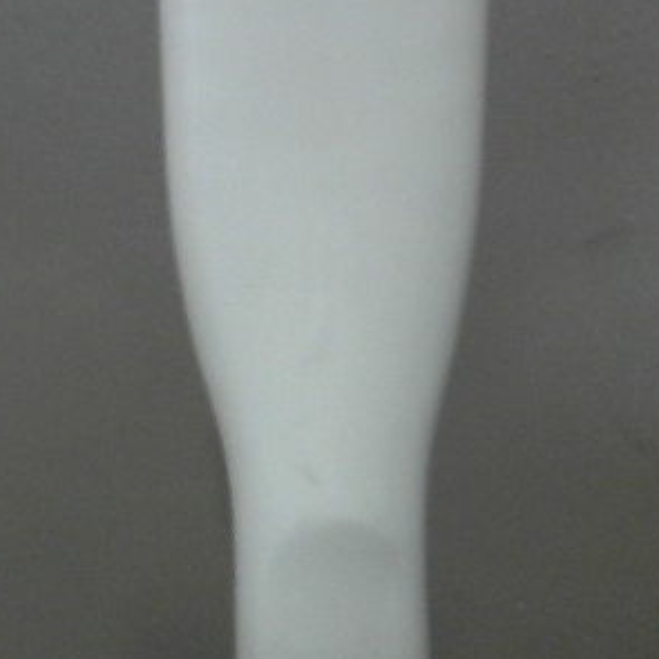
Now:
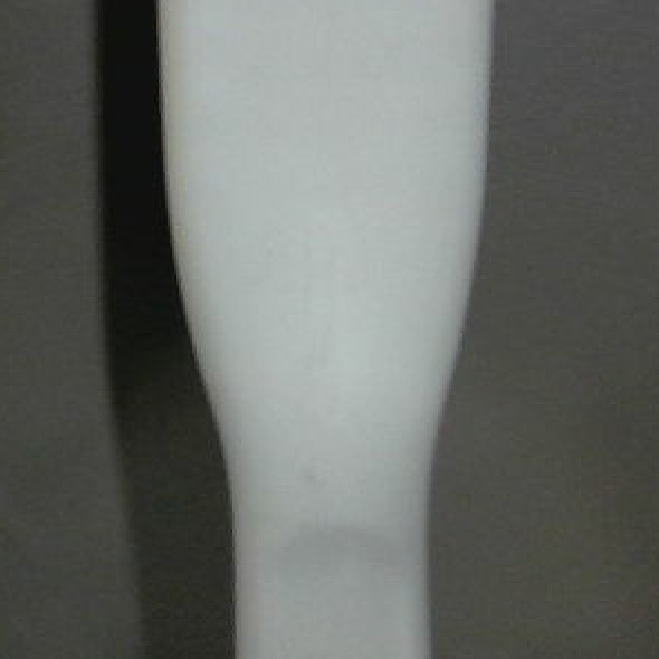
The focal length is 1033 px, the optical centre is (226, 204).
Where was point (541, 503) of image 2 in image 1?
out of view
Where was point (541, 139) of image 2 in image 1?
out of view
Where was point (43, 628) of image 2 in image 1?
out of view
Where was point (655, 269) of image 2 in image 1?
out of view
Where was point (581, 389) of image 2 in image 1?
out of view
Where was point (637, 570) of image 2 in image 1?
out of view
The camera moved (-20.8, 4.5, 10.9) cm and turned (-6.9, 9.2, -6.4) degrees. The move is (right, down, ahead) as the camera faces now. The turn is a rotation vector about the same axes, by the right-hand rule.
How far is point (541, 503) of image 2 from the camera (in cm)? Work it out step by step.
Match in image 1: out of view, so can't triangulate
Estimated depth ~ 20.3 cm
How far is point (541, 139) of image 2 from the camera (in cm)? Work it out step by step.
Match in image 1: out of view, so can't triangulate
Estimated depth ~ 18.6 cm
